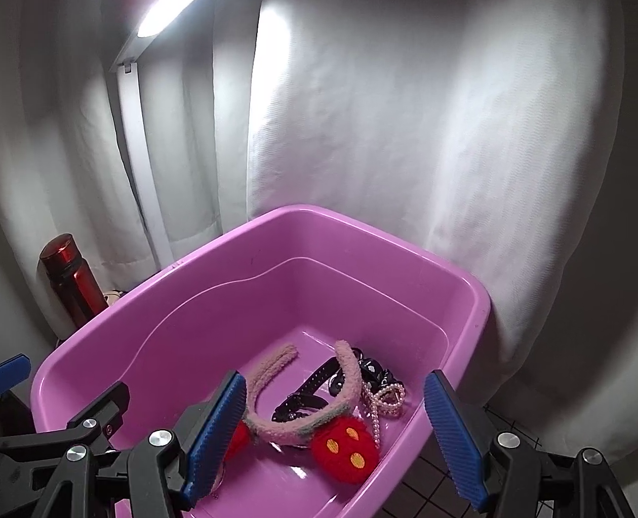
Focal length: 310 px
<question>Pixel (135, 77): less than 20 centimeters from camera? Yes or no?</question>
<answer>no</answer>
<question>Pixel (135, 77) from pixel (453, 176), distance? Report lengths in cm.</question>
<answer>41.6</answer>
<question>Which has the larger depth value, pixel (312, 137) or pixel (91, 238)?</question>
<answer>pixel (91, 238)</answer>
<question>Quick one: depth of pixel (250, 146)? Report lengths in cm.</question>
<answer>31.7</answer>
<question>From where the camera stands, is pixel (83, 411) or pixel (453, 176) closer?</question>
<answer>pixel (83, 411)</answer>
